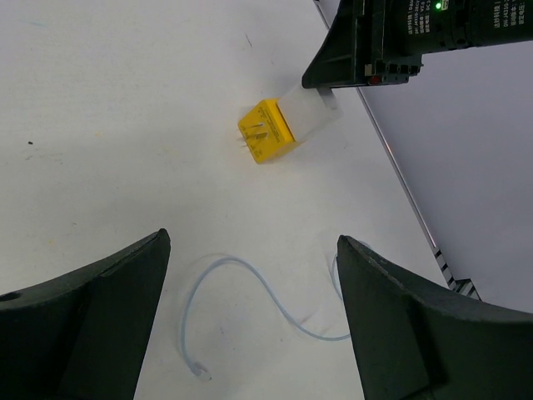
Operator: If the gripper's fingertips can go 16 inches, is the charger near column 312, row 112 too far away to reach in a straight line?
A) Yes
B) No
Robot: B
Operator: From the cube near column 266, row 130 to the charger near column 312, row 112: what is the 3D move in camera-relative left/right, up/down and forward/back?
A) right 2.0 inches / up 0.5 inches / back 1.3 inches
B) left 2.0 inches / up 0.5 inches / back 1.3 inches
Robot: A
